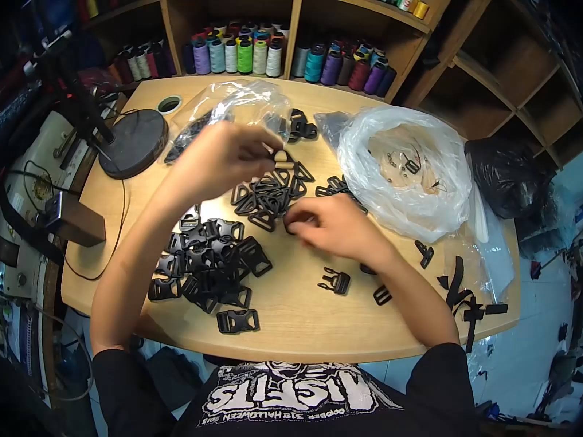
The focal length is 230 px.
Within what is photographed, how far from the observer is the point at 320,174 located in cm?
40.3

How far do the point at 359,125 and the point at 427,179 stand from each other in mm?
215

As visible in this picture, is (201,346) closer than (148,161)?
Yes

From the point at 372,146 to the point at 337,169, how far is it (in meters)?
0.108

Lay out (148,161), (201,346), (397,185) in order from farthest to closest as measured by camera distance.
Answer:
(397,185) → (148,161) → (201,346)

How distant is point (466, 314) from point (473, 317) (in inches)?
1.24

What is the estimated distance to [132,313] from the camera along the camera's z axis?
0.203 metres

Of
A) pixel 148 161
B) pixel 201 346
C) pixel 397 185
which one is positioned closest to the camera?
pixel 201 346

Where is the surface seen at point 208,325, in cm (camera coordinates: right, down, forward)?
(-12.6, 16.2, 29.7)

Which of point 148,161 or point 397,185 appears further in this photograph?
point 397,185

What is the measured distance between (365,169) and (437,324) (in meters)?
0.279

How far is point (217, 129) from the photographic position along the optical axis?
0.192 m

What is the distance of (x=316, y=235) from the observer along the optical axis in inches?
10.58

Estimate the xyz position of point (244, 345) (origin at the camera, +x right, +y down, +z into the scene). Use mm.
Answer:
(-71, 191, 296)

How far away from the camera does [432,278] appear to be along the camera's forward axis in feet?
1.202

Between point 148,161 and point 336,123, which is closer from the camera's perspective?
point 148,161

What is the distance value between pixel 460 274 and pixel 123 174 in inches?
27.63

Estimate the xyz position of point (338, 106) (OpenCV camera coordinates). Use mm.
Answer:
(111, -266, 478)

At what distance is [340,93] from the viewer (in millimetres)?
480

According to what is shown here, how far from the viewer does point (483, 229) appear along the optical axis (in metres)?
0.395

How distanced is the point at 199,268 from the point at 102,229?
0.217m

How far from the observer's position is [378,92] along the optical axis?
63.3cm

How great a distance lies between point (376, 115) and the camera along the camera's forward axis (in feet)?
1.202
